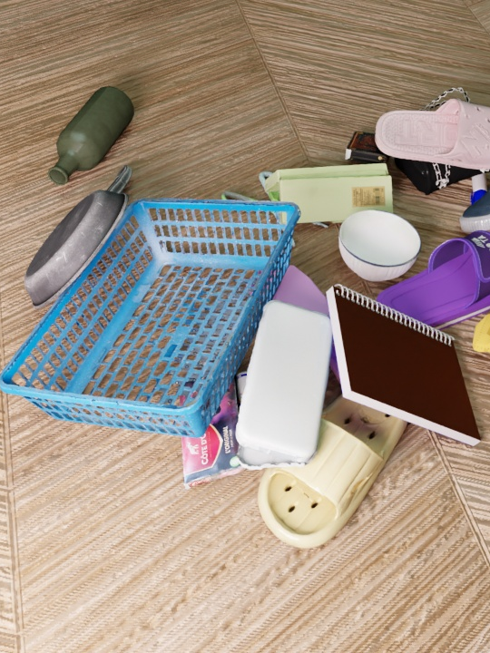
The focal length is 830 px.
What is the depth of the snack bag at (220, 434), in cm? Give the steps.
Edges: (232, 382), (239, 471)
True size parallel to the image plane ≈ 10.6 cm
Size in pixels = sqrt((239 - 232)^2 + (471 - 382)^2) = 89 px
Depth = focal length * true size / size in pixels = 830 * 10.6 / 89 = 98.9 cm
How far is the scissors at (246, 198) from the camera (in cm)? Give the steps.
Edges: (221, 194), (328, 225)
True size parallel to the image plane ≈ 17.2 cm
Size in pixels = sqrt((328 - 221)^2 + (225 - 194)^2) = 111 px
Depth = focal length * true size / size in pixels = 830 * 17.2 / 111 = 128.6 cm
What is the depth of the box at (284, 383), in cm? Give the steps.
Edges: (293, 305), (266, 466)
True size parallel to the image plane ≈ 18.7 cm
Size in pixels = sqrt((293 - 266)^2 + (466 - 305)^2) = 163 px
Depth = focal length * true size / size in pixels = 830 * 18.7 / 163 = 95.2 cm
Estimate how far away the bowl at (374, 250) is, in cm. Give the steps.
Edges: (338, 245), (420, 245)
True size parallel to the image plane ≈ 11.9 cm
Size in pixels = 420 - 338 = 82 px
Depth = focal length * true size / size in pixels = 830 * 11.9 / 82 = 120.5 cm
